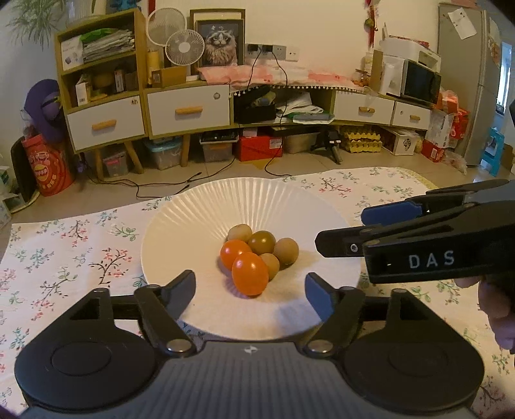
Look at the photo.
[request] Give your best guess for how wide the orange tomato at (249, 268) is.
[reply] 3.0cm.
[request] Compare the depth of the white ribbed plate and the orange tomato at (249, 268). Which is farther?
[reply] The white ribbed plate.
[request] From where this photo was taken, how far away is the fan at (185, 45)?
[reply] 86.2cm.
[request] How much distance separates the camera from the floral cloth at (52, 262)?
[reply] 23.4cm.
